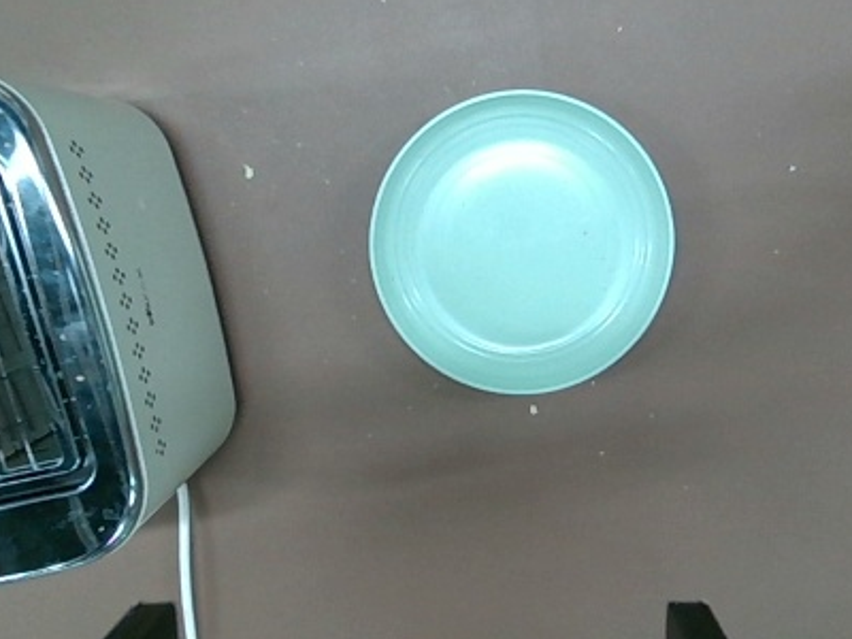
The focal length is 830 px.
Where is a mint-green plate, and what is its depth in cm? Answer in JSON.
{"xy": [520, 218], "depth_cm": 55.1}
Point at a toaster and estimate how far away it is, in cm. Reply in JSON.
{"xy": [28, 211], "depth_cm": 37.7}
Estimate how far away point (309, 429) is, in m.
0.58
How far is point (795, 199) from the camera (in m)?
0.55
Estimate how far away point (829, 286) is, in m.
0.56
